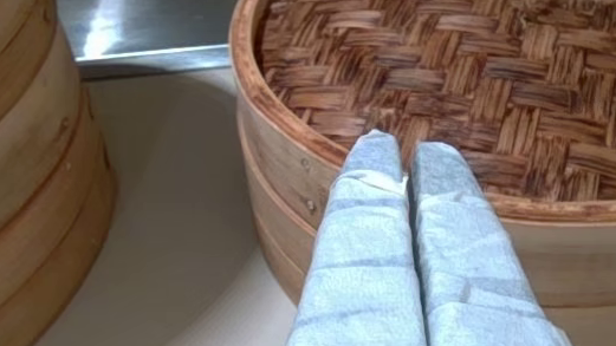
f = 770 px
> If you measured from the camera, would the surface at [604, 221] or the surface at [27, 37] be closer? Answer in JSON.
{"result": "surface at [604, 221]"}
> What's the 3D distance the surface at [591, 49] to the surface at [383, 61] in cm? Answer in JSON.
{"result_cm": 9.0}
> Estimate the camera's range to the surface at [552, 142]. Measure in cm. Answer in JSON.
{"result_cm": 29.3}
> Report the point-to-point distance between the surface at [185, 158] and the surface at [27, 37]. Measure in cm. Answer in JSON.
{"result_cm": 15.5}
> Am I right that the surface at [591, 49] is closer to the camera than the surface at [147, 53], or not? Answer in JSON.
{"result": true}
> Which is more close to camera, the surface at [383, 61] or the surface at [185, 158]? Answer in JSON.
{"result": "surface at [383, 61]"}
